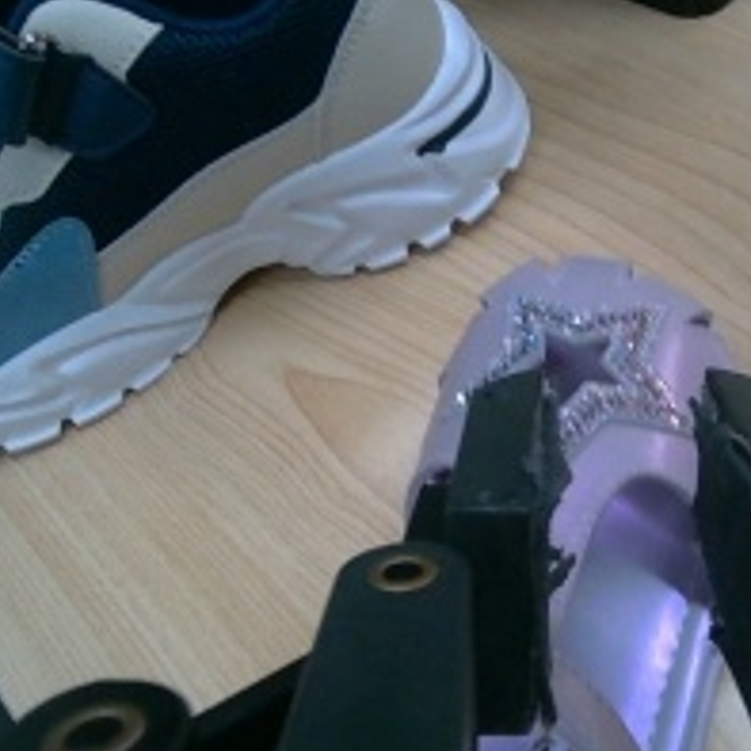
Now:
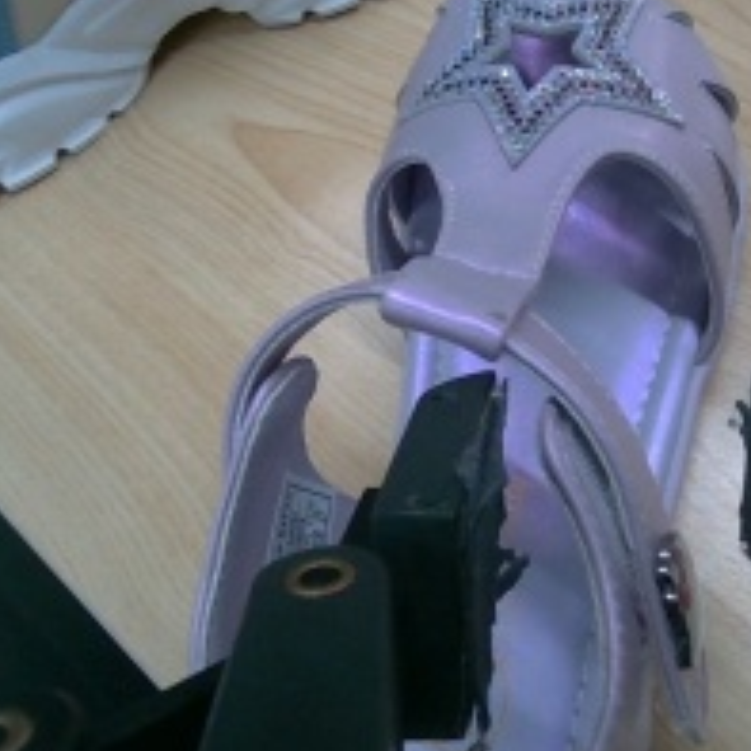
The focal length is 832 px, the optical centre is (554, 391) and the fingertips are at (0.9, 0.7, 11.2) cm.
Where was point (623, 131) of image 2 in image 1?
[645, 450]
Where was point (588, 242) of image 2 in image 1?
[611, 529]
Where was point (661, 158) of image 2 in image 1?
[678, 474]
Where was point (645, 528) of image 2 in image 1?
out of view
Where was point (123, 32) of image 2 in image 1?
[194, 287]
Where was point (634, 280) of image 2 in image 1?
[656, 562]
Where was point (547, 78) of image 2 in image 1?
[575, 394]
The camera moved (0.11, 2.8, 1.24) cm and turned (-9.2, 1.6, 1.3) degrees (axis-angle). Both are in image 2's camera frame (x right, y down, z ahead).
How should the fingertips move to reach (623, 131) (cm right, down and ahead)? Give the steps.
In image 1: (645, 450)
Lens distortion: small
With the camera's turn undone = (645, 450) rotated by (9.2, -1.6, -1.3) degrees = (621, 314)
Shift in y = 314 - 131 = 183 px
Pixels from centre = 314 - 391 = -77 px
Depth = (focal length · move down - pixels from centre · move ahead) / shift = (832 · 2.8 - (-77) · 1.24) / 183 = (2329.6 - (-95.48)) / 183 = 2425.08 / 183 = 13.3 cm
Right of the camera = (x - centre x) · depth / focal length = (623 - 554) · 13.3 / 832 = 1.1 cm
Down from the camera = (y - centre y) · depth / focal length = (131 - 391) · 13.3 / 832 = -4.2 cm
Offset = (right, down, depth) - fingertips = (1.1, -4.2, 13.3) - (0.9, 0.7, 11.2) = (0.2, -4.9, 2.1) cm
Between the fingers? no
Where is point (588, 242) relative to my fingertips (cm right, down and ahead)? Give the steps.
In image 1: (611, 529)
Lens distortion: small
With the camera's turn undone = (611, 529) rotated by (9.2, -1.6, -1.3) degrees = (589, 393)
Shift in y = 393 - 242 = 151 px
Pixels from centre = 393 - 391 = 2 px
Depth = (focal length · move down - pixels from centre · move ahead) / shift = (832 · 2.8 - 2 · 1.24) / 151 = (2329.6 - 2.48) / 151 = 2327.12 / 151 = 15.4 cm
Right of the camera = (x - centre x) · depth / focal length = (588 - 554) · 15.4 / 832 = 0.6 cm
Down from the camera = (y - centre y) · depth / focal length = (242 - 391) · 15.4 / 832 = -2.8 cm
Offset = (right, down, depth) - fingertips = (0.6, -2.8, 15.4) - (0.9, 0.7, 11.2) = (-0.3, -3.5, 4.2) cm
Between the fingers? no
